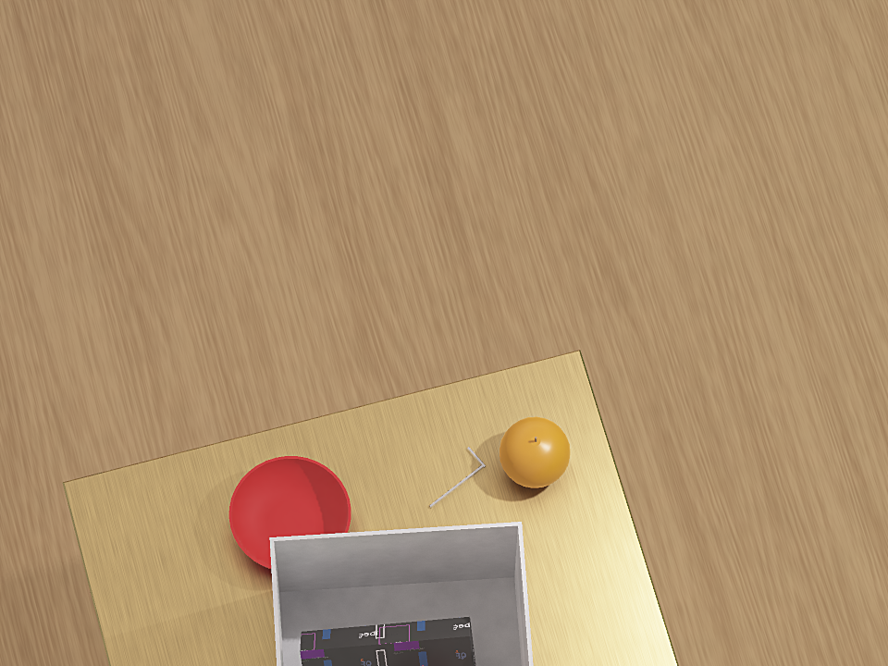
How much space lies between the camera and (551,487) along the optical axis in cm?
425.4

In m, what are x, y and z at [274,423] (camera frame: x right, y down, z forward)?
(-0.227, 0.121, 5.266)

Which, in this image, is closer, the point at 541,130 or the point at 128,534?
the point at 128,534

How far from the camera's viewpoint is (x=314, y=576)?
13.666 ft

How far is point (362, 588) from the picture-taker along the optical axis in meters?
4.207

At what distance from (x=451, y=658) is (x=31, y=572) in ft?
4.050

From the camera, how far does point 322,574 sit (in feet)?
13.654

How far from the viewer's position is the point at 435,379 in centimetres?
529.1

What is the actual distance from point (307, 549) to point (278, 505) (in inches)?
6.55

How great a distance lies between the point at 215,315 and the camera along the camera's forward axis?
5324 mm

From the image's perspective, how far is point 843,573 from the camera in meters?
5.191

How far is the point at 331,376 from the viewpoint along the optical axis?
17.361 feet

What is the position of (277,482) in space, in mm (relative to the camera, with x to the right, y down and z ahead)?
(-180, 161, 4244)

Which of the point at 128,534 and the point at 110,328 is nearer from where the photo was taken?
the point at 128,534

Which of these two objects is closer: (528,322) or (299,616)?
(299,616)

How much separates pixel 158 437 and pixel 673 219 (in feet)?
2.510

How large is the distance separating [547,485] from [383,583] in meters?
0.205
